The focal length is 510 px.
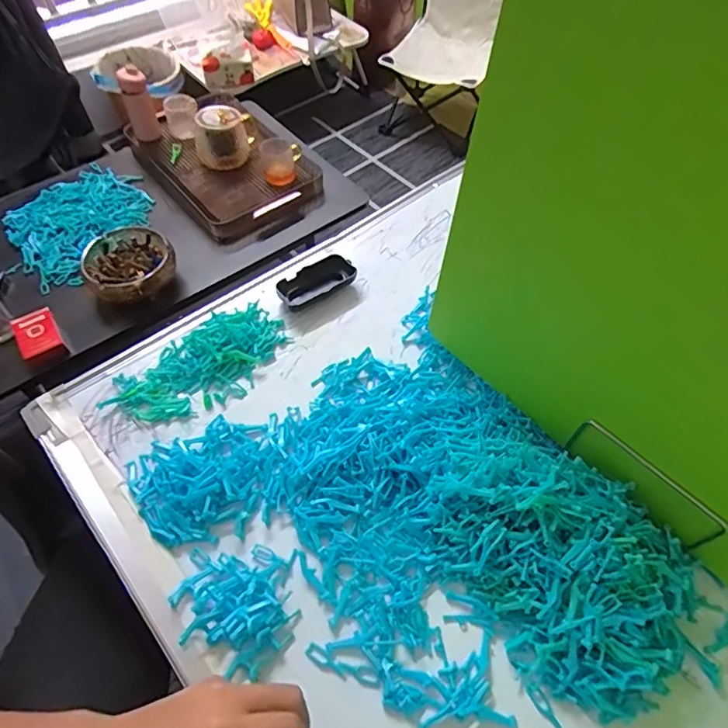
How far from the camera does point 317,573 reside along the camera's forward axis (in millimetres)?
488

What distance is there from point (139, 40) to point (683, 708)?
1.971 m

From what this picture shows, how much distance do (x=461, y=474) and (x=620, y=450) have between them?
6.41 inches

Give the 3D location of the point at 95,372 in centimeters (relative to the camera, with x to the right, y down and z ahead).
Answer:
(-32.5, 1.0, 62.0)

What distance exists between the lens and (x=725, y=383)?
0.544 m

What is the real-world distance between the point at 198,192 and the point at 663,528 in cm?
90.1

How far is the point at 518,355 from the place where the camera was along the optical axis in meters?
0.576

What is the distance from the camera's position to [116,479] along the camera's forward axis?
0.538 m

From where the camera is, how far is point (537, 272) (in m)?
0.547

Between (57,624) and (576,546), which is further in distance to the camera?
(57,624)

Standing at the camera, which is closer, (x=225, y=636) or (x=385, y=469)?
(x=225, y=636)

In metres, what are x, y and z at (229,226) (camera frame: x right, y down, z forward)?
(-0.235, -0.241, 0.896)

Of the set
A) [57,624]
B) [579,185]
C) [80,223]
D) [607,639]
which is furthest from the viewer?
[80,223]

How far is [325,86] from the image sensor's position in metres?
1.771

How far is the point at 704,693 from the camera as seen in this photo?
0.447m

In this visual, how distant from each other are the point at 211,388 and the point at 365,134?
4.671ft

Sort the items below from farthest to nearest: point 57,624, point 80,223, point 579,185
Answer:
1. point 80,223
2. point 57,624
3. point 579,185

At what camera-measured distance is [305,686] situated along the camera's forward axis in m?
0.440

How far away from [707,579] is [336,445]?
39.0cm

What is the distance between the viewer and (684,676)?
1.495ft

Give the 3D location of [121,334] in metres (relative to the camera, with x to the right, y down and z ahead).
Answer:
(-0.382, -0.046, 0.808)

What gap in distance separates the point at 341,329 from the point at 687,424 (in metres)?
0.411

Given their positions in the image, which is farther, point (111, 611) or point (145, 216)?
point (145, 216)
